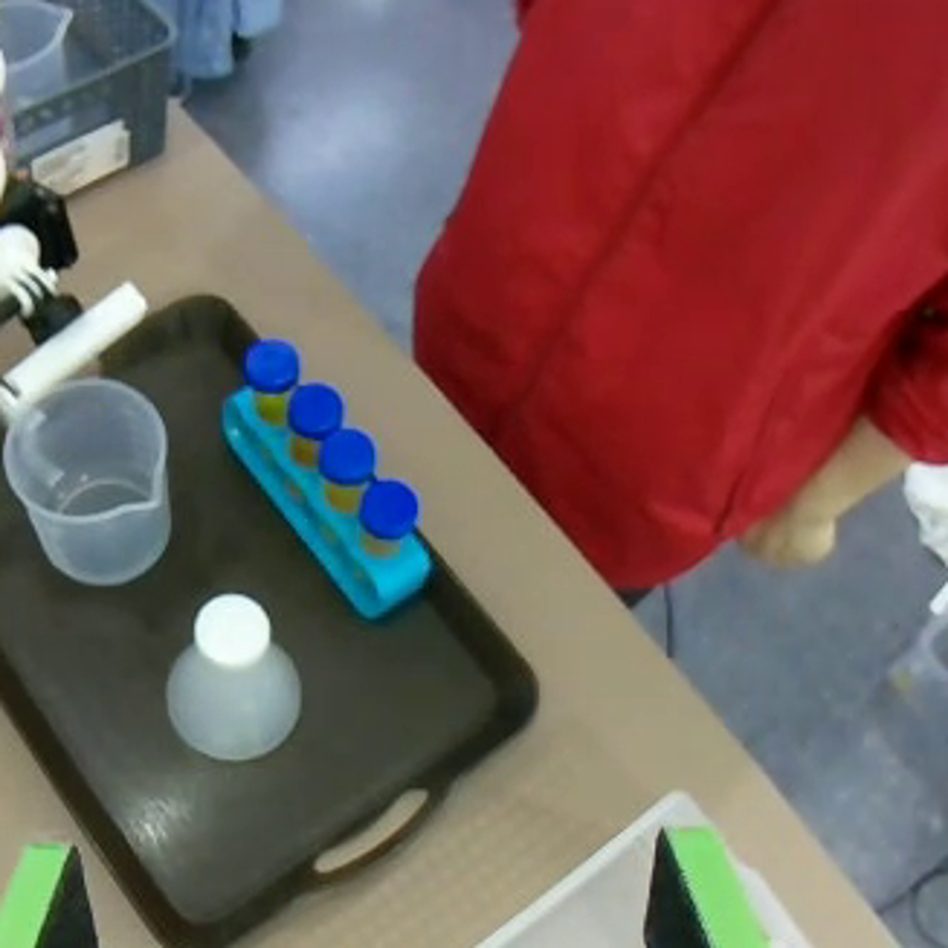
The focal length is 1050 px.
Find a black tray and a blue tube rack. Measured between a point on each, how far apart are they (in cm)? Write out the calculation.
Black tray: at (416, 694), depth ≈ 67.4 cm
Blue tube rack: at (375, 584), depth ≈ 64.5 cm
Offset across the image ≈ 7.7 cm
Depth offset = 67.4 − 64.5 = 2.9 cm
Total distance = √(offset across the image² + depth offset²) = √(7.7² + 2.9²) = 8.2 cm
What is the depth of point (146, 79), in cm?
74.1
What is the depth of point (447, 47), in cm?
223.9
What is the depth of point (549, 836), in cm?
64.9
